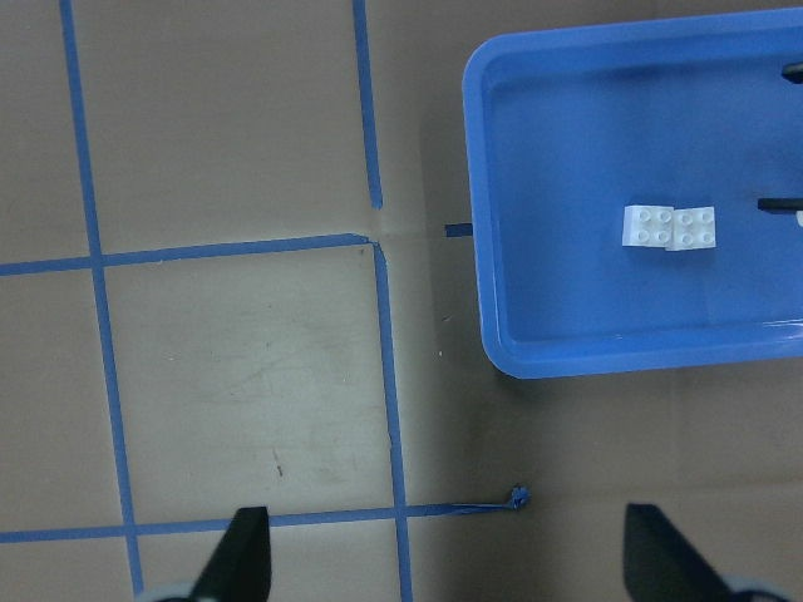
Compared with 0.9in, is the block near (648, 222) narrower? Return a boolean.
False
In the image, to move the blue tray near (592, 122) to the block near (648, 222), is the direction down or up?
Down.
Does the block near (648, 222) need to be pushed right or left to be horizontally centred in the photo?
Left.
